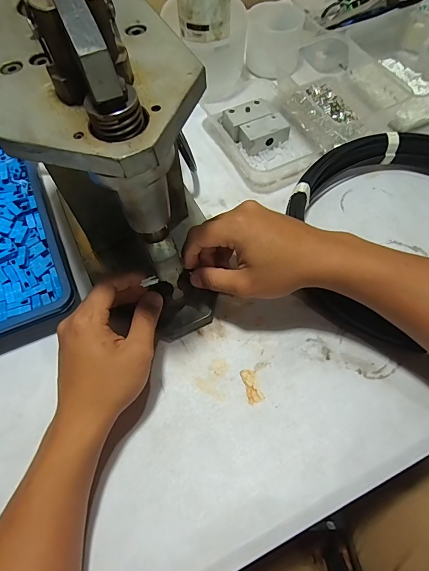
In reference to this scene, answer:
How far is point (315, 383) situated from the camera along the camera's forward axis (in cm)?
34.3

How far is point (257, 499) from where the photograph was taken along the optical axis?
0.295 meters

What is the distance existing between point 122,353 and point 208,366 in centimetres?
9.9

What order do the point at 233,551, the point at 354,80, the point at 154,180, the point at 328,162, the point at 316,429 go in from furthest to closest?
the point at 354,80 → the point at 328,162 → the point at 316,429 → the point at 233,551 → the point at 154,180

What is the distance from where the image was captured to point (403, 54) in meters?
0.574

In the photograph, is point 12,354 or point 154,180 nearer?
point 154,180

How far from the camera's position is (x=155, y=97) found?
0.214 meters

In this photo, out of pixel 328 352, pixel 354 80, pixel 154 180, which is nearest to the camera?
pixel 154 180

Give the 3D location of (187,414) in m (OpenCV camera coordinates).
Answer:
(-0.026, 0.122, 0.335)

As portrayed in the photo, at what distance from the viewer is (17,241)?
409mm

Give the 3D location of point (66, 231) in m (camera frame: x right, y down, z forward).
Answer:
(-0.189, -0.068, 0.448)

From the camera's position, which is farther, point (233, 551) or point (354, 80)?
point (354, 80)

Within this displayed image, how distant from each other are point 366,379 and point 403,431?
52 millimetres

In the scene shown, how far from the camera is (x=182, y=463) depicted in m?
0.313

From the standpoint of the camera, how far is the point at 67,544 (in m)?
0.248

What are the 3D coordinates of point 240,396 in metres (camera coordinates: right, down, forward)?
(0.025, 0.108, 0.341)

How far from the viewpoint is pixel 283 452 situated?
31.4 cm

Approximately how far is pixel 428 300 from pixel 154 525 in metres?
0.288

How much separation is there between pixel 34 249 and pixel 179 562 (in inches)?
13.63

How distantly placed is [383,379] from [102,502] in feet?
0.912

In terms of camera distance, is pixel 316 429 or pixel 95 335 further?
pixel 316 429

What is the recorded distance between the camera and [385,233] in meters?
0.430

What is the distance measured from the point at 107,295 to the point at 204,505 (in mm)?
195
